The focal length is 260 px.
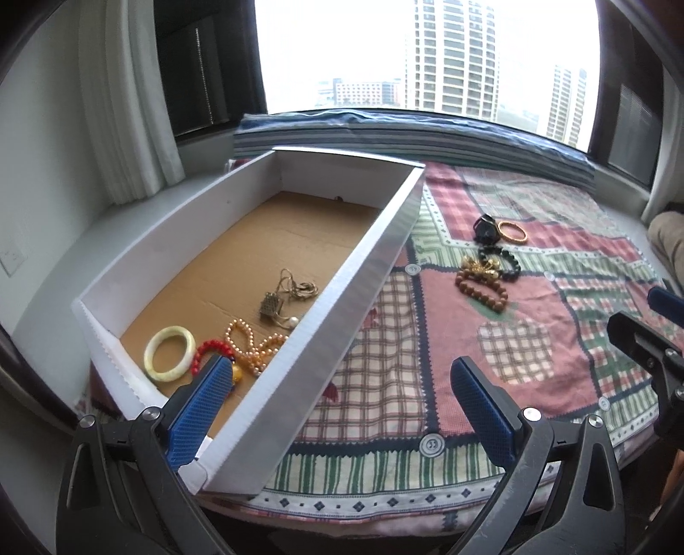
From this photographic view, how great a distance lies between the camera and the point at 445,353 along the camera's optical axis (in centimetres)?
26.2

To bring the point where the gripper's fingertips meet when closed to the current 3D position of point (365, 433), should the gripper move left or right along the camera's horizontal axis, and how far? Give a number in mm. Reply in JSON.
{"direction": "right", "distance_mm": 23}

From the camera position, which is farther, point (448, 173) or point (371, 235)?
point (448, 173)

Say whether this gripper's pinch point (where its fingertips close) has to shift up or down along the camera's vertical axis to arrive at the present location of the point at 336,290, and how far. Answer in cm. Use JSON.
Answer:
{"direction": "up", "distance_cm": 2.9}

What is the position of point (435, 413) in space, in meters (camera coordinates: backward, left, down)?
(-0.210, -0.088, 0.120)

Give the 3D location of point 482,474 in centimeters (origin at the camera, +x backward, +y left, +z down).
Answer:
(-16.3, -12.7, 17.0)

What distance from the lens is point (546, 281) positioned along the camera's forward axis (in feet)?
1.058

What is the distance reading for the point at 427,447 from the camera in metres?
0.190

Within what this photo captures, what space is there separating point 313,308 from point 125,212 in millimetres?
836

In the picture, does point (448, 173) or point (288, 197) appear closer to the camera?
point (288, 197)

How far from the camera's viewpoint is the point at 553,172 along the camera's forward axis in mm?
564

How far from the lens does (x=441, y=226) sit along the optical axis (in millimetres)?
428

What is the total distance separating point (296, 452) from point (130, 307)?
30.8 cm

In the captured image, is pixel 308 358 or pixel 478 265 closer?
pixel 308 358

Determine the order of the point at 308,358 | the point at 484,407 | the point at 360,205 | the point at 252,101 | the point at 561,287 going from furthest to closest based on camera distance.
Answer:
the point at 252,101, the point at 360,205, the point at 561,287, the point at 308,358, the point at 484,407

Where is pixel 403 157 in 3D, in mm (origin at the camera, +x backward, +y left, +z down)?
(-640, -173, -339)

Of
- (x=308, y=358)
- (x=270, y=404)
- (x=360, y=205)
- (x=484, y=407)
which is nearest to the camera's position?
(x=484, y=407)

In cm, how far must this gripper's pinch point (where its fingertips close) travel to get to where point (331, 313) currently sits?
6.5

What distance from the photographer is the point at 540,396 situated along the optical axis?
0.659ft

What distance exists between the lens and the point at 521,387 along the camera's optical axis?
21.3 cm

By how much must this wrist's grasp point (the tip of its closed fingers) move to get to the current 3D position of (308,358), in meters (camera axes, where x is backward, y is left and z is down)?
(-0.049, 0.022, 0.018)

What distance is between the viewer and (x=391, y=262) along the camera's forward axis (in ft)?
1.137

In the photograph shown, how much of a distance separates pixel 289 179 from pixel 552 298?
533 mm

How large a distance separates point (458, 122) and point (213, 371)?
798 millimetres

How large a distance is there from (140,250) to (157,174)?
1.879 ft

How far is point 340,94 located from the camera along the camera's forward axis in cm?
68.4

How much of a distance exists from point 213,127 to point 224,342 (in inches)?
32.56
